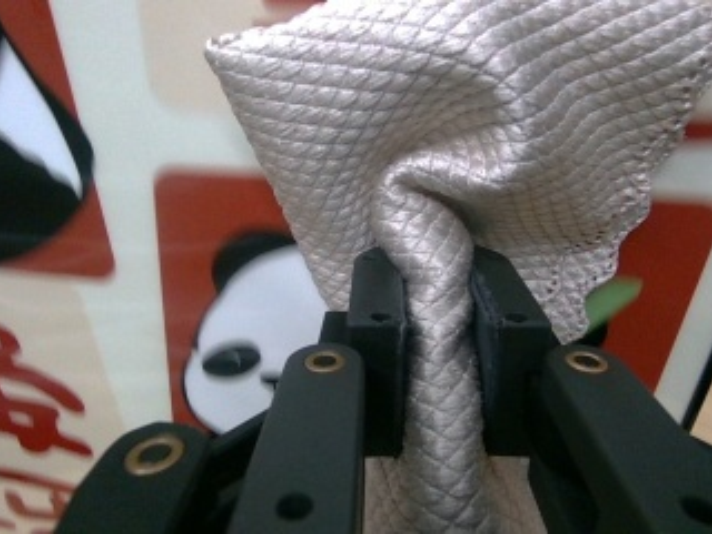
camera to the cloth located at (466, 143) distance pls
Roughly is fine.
9 cm
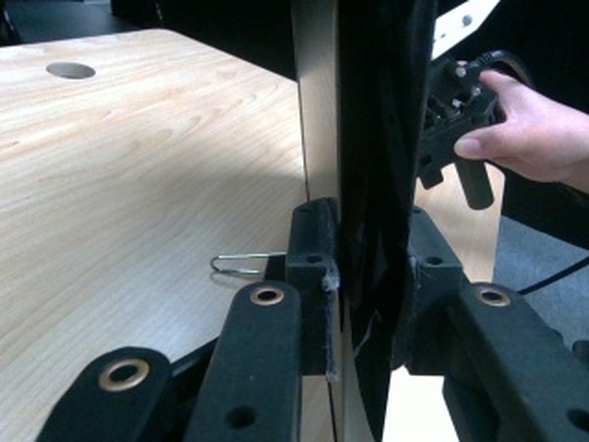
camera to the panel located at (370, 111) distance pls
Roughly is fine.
6 cm
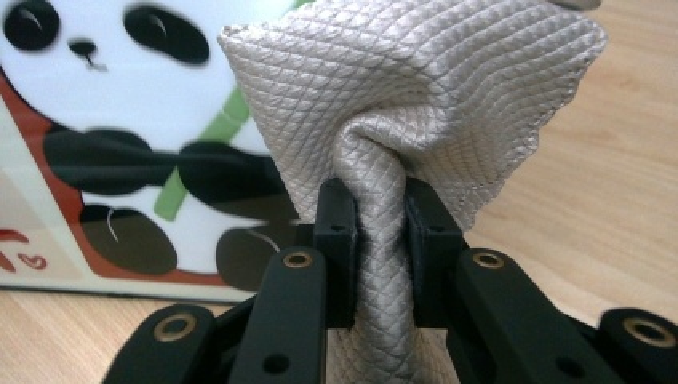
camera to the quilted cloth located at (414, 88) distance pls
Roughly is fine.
8 cm
